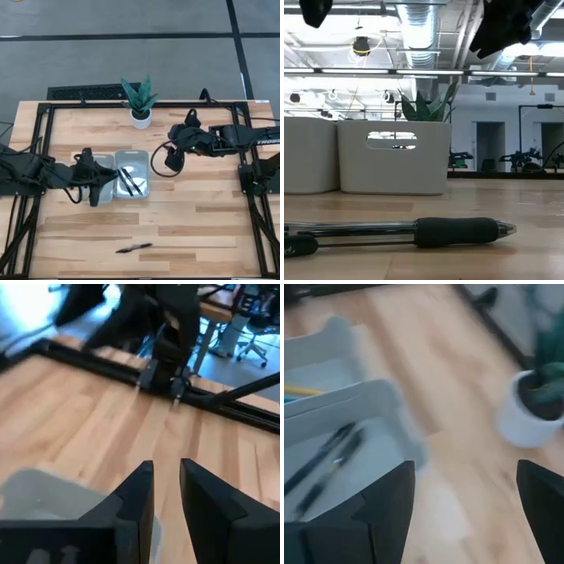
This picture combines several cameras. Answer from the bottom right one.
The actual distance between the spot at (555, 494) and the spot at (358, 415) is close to thirty-three centimetres.
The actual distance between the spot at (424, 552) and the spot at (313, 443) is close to twenty-one centimetres.
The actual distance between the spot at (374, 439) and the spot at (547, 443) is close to twenty-seven centimetres.
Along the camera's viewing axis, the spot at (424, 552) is thirty centimetres out.
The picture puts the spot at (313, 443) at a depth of thirty-six centimetres.
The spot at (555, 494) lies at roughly seven centimetres from the camera.
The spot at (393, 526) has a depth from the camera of eight centimetres.
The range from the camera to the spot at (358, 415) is thirty-seven centimetres.
